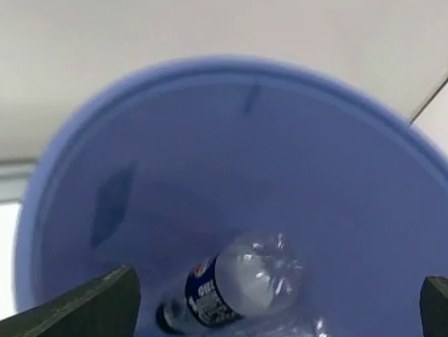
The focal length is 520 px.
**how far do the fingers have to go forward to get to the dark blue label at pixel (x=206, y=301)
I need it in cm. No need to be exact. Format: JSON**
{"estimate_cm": 13}

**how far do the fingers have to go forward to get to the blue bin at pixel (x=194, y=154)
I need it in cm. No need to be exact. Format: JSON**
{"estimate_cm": 15}

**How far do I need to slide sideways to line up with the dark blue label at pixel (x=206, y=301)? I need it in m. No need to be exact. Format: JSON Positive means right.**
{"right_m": -0.07}

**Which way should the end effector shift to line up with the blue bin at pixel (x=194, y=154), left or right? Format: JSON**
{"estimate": "left"}

